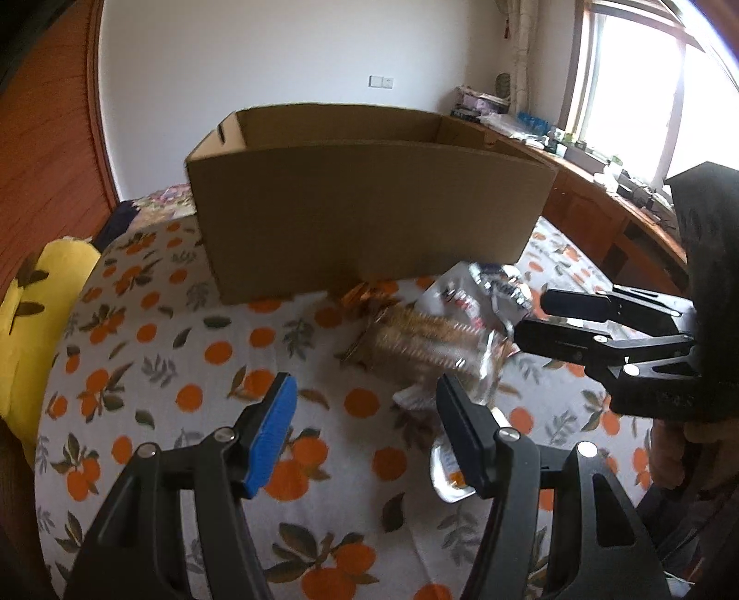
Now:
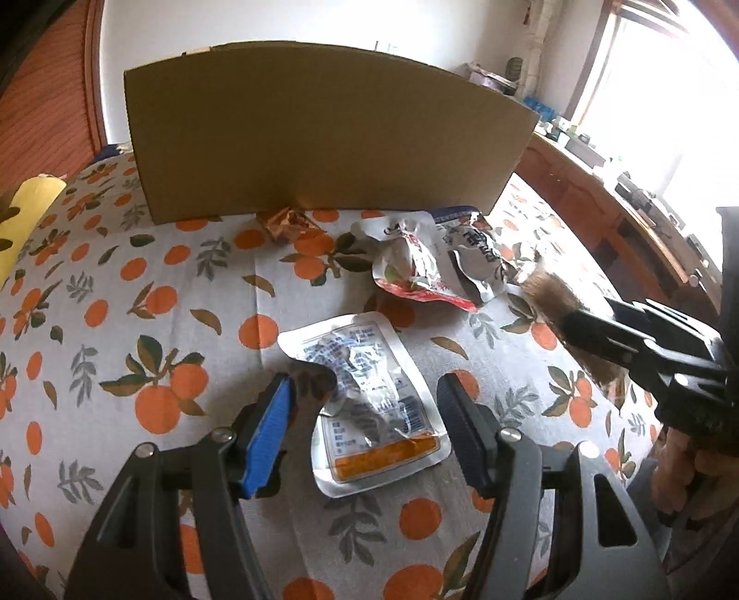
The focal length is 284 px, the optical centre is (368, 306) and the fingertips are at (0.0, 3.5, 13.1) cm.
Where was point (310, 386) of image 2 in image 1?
[414, 440]
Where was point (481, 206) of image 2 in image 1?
[512, 257]
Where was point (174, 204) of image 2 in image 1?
[246, 287]
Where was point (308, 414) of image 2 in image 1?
[415, 462]
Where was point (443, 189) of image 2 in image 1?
[480, 248]
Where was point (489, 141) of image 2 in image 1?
[518, 202]
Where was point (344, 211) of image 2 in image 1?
[402, 281]
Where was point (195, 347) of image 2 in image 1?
[308, 423]
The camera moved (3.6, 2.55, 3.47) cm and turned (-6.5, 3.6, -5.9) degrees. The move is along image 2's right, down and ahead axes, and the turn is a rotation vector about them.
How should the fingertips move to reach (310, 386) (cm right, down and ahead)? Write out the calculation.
Same point in image 1: (414, 440)
Lens distortion: small
Without the rotation = (414, 440) rotated by (6.5, -3.6, 5.9) degrees = (383, 405)
Parallax in x = 383 - 310 = 73 px
Pixels from centre = 383 - 368 = 15 px
Depth = (focal length * move right - pixels from centre * move ahead) / parallax = (284 * 3.6 - 15 * 3.47) / 73 = (1022.4 - 52.05) / 73 = 970.35 / 73 = 13.3 cm
Right of the camera ~ -2.8 cm
Down from the camera ~ 3.9 cm
From the fingertips = (right, down, depth) - fingertips = (-2.8, 3.9, 13.3) - (0.0, 3.5, 13.1) = (-2.8, 0.4, 0.2) cm
Between the fingers? maybe
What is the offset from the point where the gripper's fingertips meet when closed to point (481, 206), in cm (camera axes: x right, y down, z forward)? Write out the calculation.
Same point in image 1: (512, 257)
Lens distortion: too large to triangulate
Depth by eye ~ 24.5 cm
Right of the camera ~ 10.9 cm
Down from the camera ~ -9.6 cm
From the fingertips = (right, down, depth) - fingertips = (10.9, -9.6, 24.5) - (0.0, 3.5, 13.1) = (10.9, -13.1, 11.4) cm
Between the fingers? no
